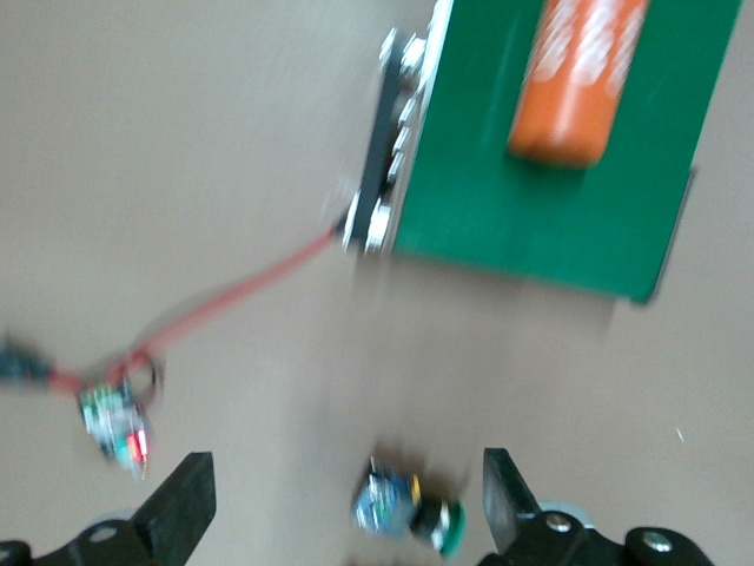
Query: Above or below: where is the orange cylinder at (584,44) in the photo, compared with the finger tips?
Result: above
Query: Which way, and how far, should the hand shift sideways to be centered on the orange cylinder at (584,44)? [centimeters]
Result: right: 10.3 cm
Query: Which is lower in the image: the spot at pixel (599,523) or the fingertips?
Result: the spot at pixel (599,523)
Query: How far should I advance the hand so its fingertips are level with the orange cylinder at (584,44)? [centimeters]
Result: around 5.6 cm
